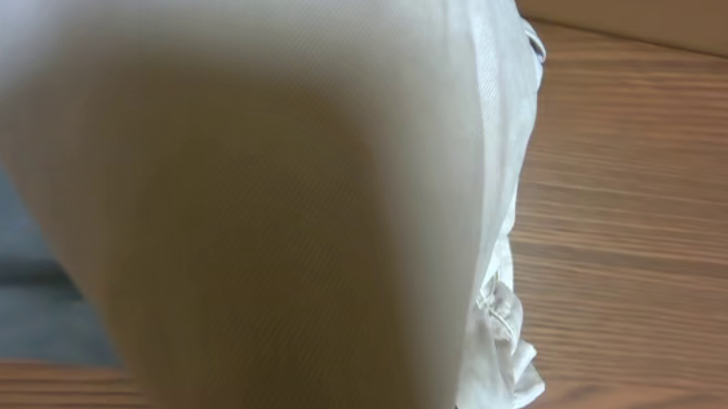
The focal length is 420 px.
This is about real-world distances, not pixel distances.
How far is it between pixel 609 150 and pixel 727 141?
0.337 ft

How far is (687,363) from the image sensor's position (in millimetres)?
292

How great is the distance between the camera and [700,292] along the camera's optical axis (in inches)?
11.79

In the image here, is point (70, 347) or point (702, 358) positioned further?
point (702, 358)

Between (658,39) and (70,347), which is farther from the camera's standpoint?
(658,39)

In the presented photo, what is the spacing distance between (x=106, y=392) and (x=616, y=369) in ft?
1.086

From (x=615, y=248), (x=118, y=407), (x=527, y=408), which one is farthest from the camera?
(x=615, y=248)

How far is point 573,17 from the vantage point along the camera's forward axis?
296 mm

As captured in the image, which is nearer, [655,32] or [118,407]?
[118,407]

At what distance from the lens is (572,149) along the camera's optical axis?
300 millimetres

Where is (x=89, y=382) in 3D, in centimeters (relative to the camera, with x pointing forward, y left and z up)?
(24.8, 16.1, -10.5)

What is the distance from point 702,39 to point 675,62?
22 millimetres

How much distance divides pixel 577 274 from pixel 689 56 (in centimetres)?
19.9

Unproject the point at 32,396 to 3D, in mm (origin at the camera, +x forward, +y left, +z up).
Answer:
(244, 191, -111)

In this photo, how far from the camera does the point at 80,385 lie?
0.247m

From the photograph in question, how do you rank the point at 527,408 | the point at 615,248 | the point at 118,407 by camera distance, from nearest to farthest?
the point at 118,407, the point at 527,408, the point at 615,248

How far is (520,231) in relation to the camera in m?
0.289

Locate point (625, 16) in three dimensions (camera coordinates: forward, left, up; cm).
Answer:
(28.6, -18.3, 13.2)

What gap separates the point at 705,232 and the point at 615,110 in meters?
0.115

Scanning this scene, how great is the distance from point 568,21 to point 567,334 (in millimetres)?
226

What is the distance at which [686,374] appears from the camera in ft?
0.955

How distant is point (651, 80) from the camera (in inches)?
12.35

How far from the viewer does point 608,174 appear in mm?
301
